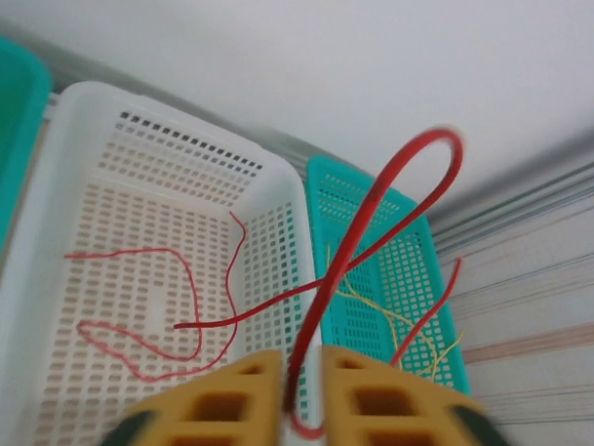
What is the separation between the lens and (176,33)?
440 millimetres

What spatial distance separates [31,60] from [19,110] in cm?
4.3

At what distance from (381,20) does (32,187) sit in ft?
1.31

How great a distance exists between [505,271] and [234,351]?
0.56m

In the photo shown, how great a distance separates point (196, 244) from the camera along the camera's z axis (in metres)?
0.45

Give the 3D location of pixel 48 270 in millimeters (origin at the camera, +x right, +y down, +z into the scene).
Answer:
(-203, 39, 306)

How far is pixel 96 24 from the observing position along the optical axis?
422 millimetres

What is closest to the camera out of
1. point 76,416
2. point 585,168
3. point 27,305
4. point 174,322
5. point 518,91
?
point 27,305

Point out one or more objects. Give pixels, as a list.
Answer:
- red cable (372,200)

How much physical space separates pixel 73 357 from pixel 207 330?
0.13 m

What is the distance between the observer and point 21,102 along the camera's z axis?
30.5cm

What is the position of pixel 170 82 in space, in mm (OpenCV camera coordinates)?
(-168, -186, 500)

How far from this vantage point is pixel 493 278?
74.2 centimetres

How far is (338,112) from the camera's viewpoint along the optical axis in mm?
575

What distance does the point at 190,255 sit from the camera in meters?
0.44

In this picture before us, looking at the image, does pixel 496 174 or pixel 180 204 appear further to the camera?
pixel 496 174

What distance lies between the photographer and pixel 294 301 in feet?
1.32

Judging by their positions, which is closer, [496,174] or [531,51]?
[531,51]
